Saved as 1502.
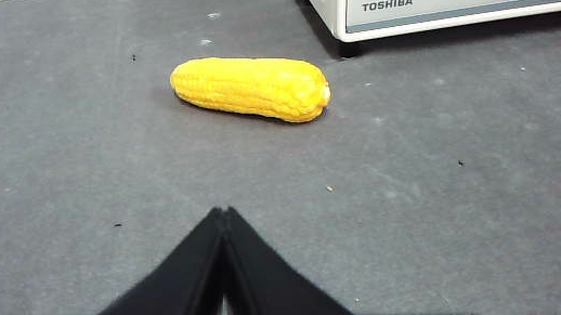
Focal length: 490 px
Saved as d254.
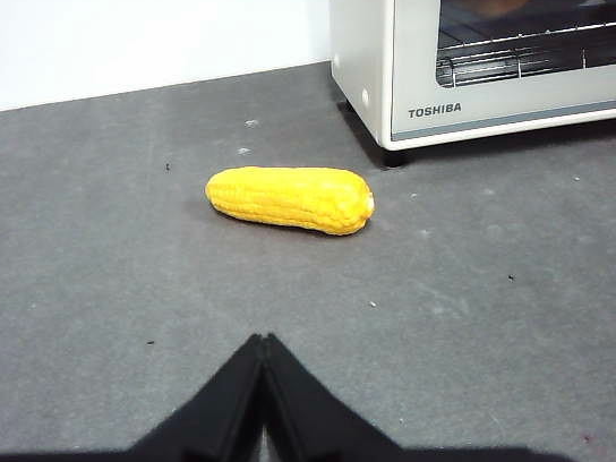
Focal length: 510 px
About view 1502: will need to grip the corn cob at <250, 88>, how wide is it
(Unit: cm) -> 4.2
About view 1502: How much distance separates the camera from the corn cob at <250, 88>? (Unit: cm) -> 35.9
